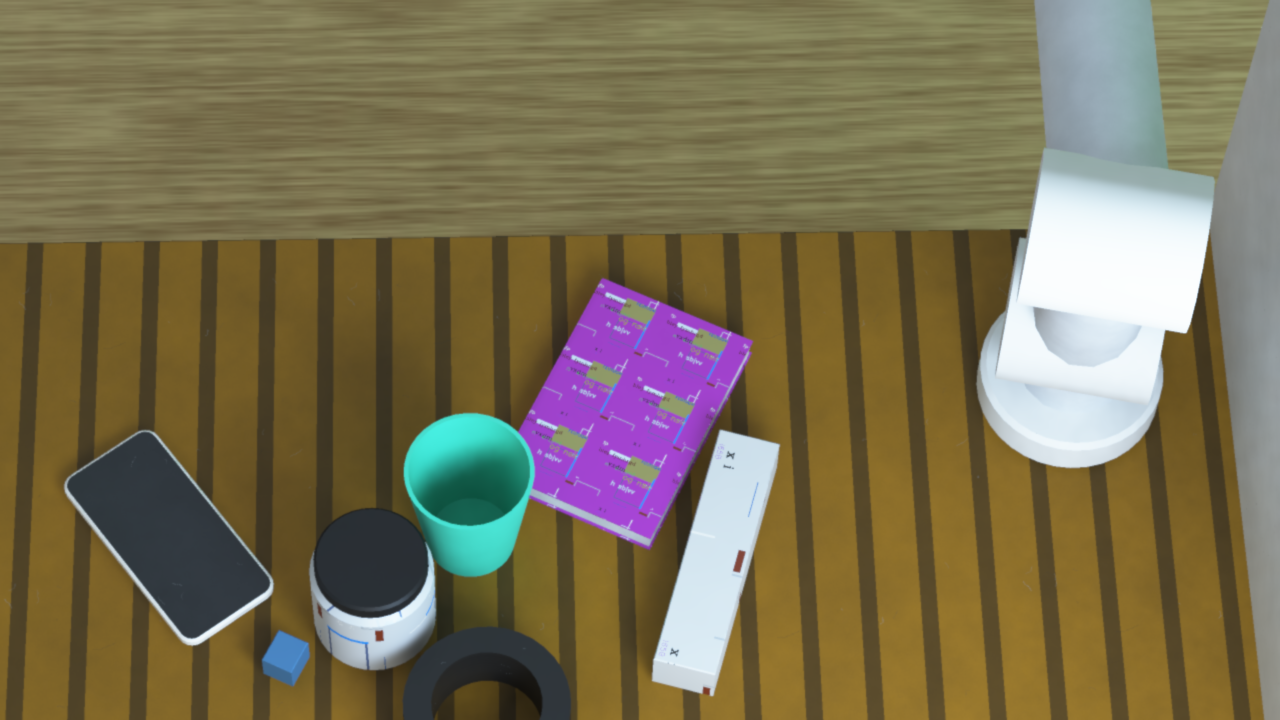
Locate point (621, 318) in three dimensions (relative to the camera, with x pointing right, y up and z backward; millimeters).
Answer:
(-13, 30, -2976)

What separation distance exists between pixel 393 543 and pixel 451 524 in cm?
4.2

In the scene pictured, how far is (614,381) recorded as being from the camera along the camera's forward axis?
295.1 centimetres

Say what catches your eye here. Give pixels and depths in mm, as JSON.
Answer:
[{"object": "phone", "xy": [169, 537], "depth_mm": 2894}, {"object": "cup", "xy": [469, 490], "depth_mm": 2912}]

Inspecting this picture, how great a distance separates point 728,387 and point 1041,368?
0.23 m

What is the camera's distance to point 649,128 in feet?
12.82

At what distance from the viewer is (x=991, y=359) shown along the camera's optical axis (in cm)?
294.8

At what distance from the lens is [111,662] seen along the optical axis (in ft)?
9.37

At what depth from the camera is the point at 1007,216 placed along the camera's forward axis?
3870mm

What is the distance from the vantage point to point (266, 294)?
9.839 ft

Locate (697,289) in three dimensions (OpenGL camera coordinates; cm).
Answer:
(4.2, 5.2, -301.0)

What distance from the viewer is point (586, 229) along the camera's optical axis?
3.85m

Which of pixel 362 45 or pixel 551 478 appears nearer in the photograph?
pixel 551 478

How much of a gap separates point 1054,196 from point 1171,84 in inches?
55.70

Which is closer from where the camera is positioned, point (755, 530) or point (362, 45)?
point (755, 530)

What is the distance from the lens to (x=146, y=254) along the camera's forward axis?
3.01 meters

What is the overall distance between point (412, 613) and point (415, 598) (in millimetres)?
12
